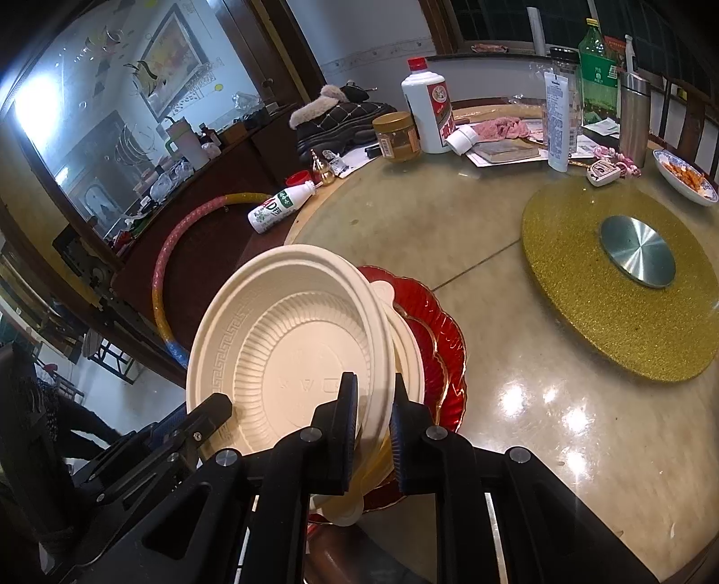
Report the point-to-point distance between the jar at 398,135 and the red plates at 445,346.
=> It's about 394 millimeters.
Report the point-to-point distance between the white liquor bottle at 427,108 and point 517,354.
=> It's about 402 millimeters.
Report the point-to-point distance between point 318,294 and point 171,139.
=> It's about 1247 millimeters.
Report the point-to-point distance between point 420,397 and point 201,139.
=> It's about 1381 millimeters.
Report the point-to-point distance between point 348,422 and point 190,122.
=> It's about 1444 millimeters.
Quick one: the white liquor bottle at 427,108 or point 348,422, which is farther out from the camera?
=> The white liquor bottle at 427,108.
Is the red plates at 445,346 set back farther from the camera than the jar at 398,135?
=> Nope.
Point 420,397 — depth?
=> Close to 132 millimeters.
